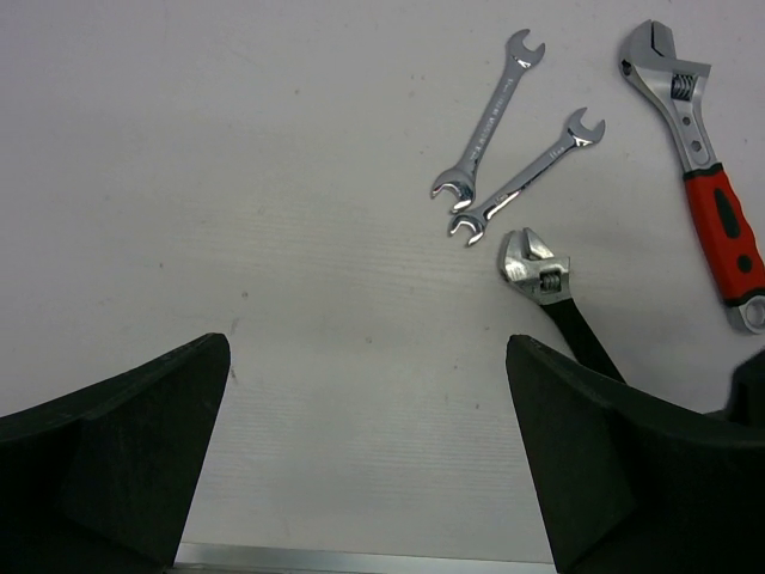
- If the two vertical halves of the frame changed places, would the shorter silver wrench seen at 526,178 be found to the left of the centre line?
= yes
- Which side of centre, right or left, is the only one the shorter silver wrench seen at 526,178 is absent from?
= left
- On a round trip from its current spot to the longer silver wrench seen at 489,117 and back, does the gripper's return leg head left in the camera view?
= yes
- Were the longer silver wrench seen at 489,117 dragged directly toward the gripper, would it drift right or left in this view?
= left
